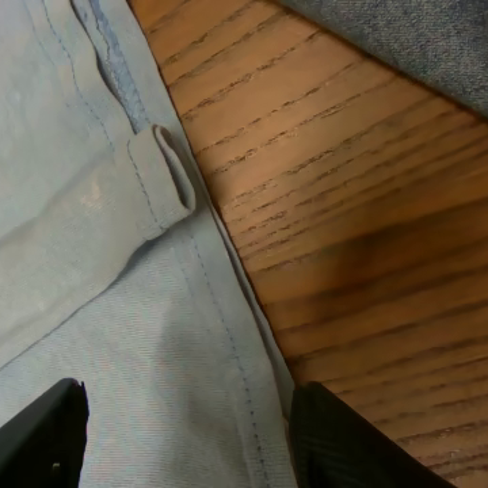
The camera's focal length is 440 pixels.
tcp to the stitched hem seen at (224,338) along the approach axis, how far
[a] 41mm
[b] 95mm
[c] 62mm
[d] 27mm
a
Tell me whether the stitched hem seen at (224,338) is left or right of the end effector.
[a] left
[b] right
b
